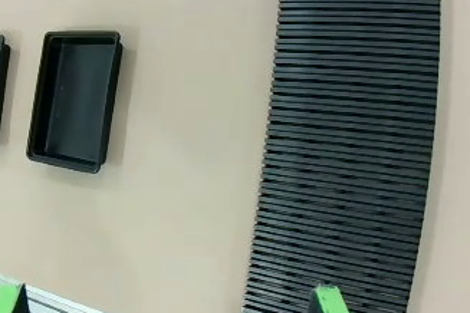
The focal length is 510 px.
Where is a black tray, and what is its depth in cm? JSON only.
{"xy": [79, 63], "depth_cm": 72.7}
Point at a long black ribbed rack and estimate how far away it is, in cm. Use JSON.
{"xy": [348, 157], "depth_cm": 49.8}
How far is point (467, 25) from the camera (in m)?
0.45
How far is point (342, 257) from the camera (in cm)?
49.6
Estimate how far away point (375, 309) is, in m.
0.47
